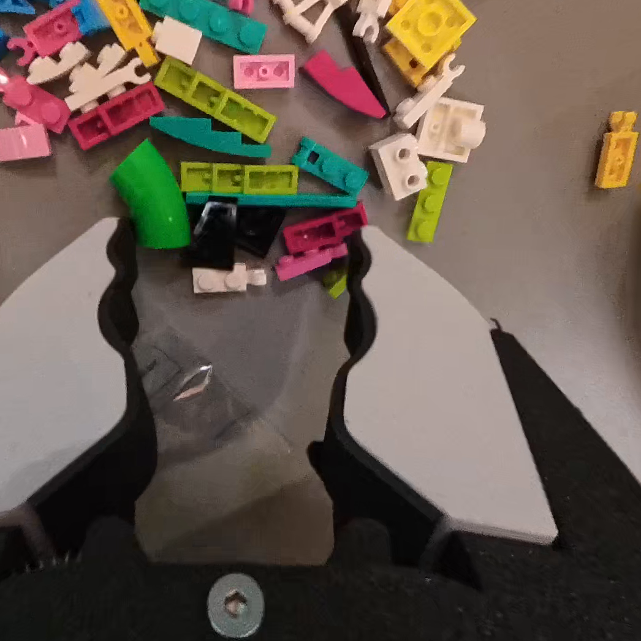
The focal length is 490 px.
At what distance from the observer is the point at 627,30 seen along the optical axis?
0.147 meters

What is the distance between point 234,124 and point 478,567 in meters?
0.108

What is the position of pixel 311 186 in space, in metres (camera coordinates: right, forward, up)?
(-0.004, 0.143, 0.041)

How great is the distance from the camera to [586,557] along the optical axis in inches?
2.64

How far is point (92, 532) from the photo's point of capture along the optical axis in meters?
0.058

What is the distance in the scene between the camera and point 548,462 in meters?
0.077

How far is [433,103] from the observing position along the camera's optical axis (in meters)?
0.136

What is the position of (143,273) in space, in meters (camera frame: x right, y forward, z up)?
(-0.054, 0.141, 0.015)

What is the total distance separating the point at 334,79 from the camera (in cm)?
12.5

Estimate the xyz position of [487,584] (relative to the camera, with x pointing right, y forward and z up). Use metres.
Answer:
(0.017, 0.063, -0.028)

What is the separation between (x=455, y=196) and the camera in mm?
156

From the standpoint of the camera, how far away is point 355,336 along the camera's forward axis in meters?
0.106

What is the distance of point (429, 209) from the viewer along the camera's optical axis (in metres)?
0.150
